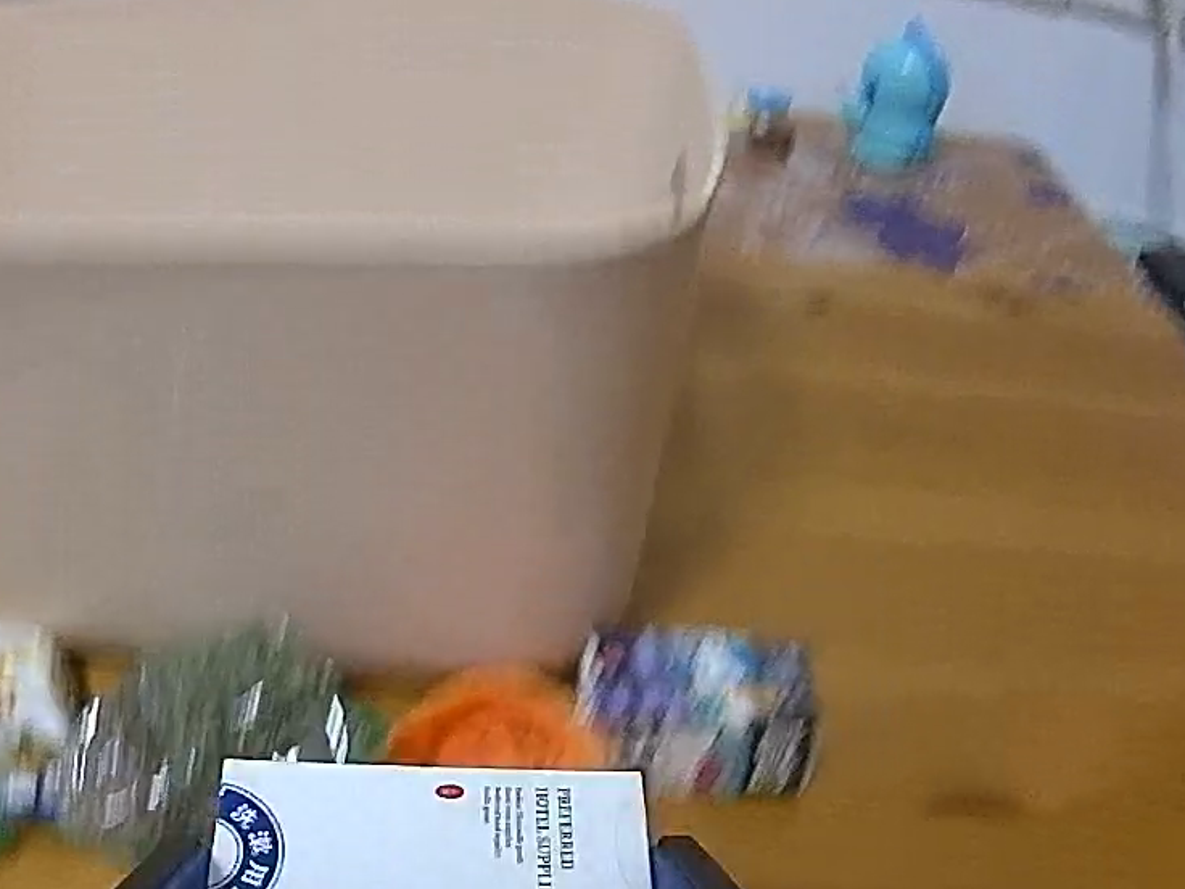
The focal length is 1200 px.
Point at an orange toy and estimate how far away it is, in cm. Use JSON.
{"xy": [498, 723], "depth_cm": 24.3}
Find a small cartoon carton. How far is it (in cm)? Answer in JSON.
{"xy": [699, 715], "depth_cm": 24.6}
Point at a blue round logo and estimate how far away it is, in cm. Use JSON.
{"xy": [247, 857], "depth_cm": 13.8}
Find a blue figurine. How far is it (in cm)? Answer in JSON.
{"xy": [900, 95], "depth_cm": 51.7}
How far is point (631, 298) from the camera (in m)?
0.20
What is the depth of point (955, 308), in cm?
42.9
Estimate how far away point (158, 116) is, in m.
0.38
